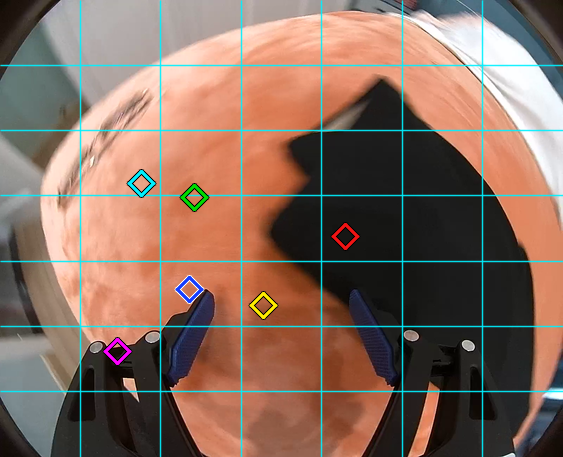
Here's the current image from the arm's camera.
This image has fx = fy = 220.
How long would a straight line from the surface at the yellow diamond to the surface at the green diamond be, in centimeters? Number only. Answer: 8.5
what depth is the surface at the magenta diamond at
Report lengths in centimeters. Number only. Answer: 6.1
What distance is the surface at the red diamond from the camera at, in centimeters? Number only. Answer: 14.1
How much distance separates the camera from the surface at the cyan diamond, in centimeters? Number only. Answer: 13.5
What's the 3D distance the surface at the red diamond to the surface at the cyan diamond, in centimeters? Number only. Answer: 15.3
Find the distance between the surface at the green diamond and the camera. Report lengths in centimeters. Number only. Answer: 13.9
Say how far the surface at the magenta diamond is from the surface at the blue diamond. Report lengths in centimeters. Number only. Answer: 6.7
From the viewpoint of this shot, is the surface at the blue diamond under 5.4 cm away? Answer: no
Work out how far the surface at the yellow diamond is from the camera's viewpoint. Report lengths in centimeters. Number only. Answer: 13.1
